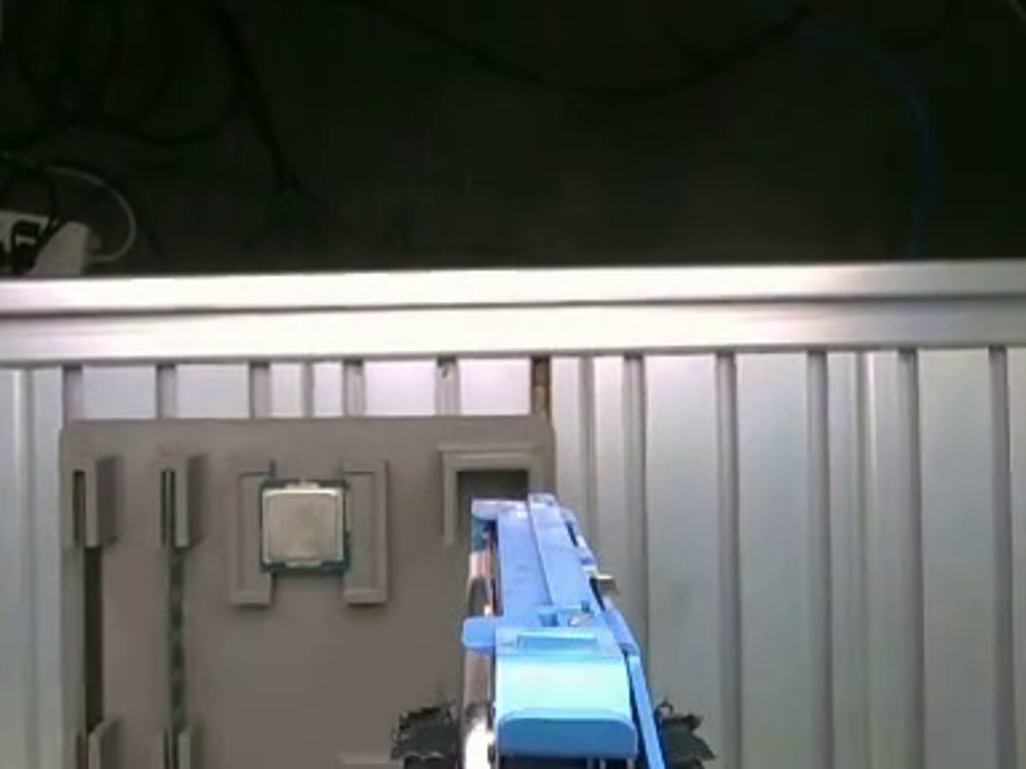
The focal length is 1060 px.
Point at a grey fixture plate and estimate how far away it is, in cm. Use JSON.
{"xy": [301, 625], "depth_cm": 43.8}
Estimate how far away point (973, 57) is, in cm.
128.1
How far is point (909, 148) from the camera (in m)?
1.282
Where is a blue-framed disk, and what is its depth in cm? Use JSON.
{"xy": [534, 588], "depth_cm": 17.8}
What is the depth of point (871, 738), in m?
0.452
